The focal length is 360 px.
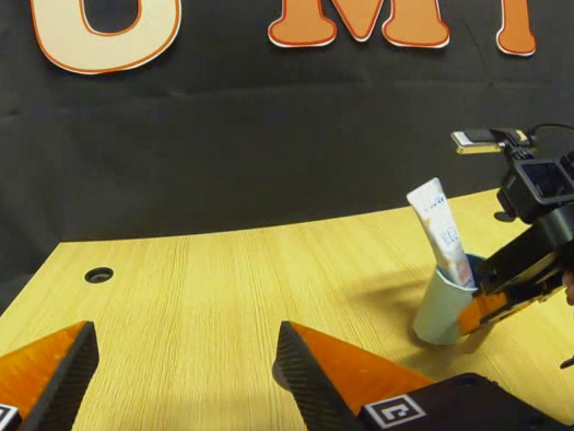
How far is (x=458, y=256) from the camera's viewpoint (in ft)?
1.230

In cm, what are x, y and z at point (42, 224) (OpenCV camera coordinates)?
(-53.5, 3.9, 63.9)

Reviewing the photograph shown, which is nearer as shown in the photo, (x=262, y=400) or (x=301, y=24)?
(x=262, y=400)

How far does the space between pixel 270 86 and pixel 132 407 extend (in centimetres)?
62.8

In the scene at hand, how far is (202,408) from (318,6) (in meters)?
0.737

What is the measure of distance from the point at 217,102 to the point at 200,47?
0.398ft

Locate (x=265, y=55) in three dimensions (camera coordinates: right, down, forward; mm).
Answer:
(-25, -329, 581)

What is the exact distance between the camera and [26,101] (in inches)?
19.49

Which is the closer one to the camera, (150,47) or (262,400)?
(262,400)

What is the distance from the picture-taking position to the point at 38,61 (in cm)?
46.8

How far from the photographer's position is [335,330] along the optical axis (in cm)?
49.0

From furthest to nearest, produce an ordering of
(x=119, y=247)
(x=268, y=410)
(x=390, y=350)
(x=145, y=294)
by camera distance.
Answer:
(x=119, y=247), (x=145, y=294), (x=390, y=350), (x=268, y=410)

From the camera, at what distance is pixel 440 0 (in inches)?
22.72

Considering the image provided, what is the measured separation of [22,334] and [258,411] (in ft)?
1.272

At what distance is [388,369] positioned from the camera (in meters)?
0.114

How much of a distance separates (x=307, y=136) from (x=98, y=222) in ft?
1.628

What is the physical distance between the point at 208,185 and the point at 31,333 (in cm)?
47.0

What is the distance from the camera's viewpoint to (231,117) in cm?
63.3

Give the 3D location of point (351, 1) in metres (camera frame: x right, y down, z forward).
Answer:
(0.157, -0.445, 0.549)

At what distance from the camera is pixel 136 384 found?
372 millimetres

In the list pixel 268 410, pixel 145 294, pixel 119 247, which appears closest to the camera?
pixel 268 410

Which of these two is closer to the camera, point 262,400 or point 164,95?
point 262,400

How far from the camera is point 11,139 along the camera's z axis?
1.712ft
